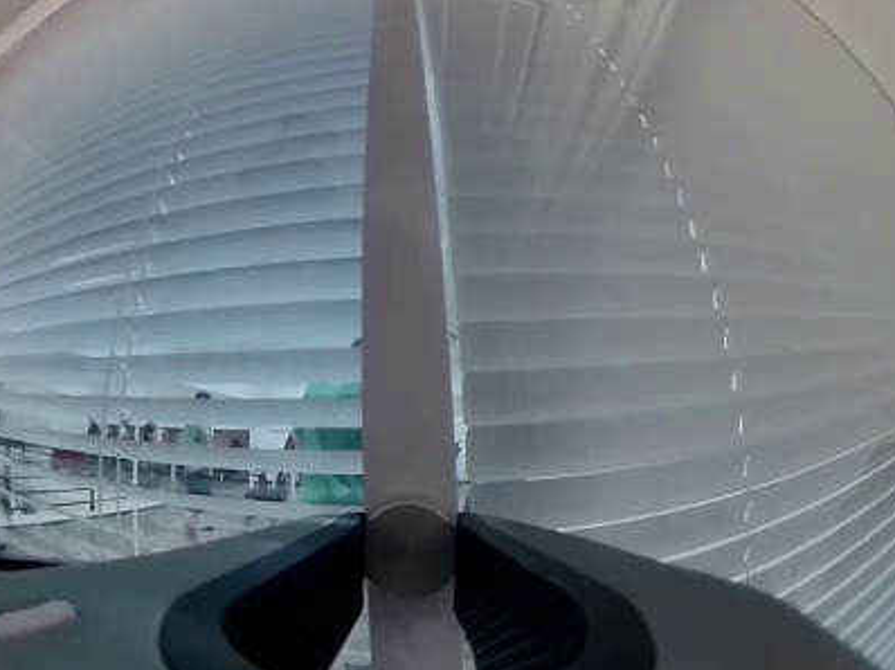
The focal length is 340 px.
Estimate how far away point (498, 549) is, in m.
0.08
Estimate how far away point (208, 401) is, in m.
0.16
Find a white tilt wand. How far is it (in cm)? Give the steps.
Position in the image: (401, 228)
Edge pixels: (363, 408), (453, 406)
Size in the image = sqrt((453 - 363)^2 + (408 - 406)^2) = 90 px
Physical size ≈ 2.7 cm
Distance from the camera = focal length * physical size / size in the image = 340 * 2.7 / 90 = 10.2 cm
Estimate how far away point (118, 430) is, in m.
0.16
